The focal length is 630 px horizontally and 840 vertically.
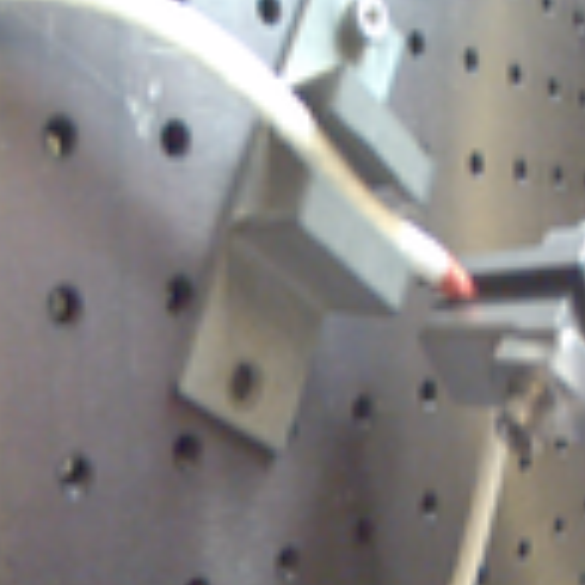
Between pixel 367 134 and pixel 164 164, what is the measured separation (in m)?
0.042

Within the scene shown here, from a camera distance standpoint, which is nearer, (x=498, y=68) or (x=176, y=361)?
(x=176, y=361)

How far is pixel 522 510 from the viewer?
0.677 ft

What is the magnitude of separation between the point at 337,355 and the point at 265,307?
2.6 cm

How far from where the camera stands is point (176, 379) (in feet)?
0.427

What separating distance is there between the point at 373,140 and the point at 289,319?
0.038 metres

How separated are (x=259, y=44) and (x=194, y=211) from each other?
3.5 cm

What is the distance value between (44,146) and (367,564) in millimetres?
113

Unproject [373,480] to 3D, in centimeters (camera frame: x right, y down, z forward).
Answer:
(2.1, 3.8, 16.4)

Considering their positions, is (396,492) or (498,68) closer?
(396,492)

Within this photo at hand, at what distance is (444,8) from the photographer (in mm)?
182

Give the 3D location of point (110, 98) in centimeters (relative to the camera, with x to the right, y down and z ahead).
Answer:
(-3.7, -3.0, 12.3)

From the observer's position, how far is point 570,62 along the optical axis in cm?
22.7

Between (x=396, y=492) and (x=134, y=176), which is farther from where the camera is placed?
(x=396, y=492)

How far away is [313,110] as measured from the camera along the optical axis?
0.127m

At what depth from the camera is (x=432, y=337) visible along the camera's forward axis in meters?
0.133

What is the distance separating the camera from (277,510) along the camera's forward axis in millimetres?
146

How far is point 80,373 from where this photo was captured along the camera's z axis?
11.9cm

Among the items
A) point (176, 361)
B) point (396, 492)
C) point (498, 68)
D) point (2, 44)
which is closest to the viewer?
point (2, 44)

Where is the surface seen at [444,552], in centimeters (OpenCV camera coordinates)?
(4.6, 5.9, 18.1)

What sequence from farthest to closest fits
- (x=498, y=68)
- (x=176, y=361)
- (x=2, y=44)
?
(x=498, y=68)
(x=176, y=361)
(x=2, y=44)

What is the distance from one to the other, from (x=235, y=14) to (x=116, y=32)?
3.0 centimetres

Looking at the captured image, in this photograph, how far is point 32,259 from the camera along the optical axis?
0.114 meters
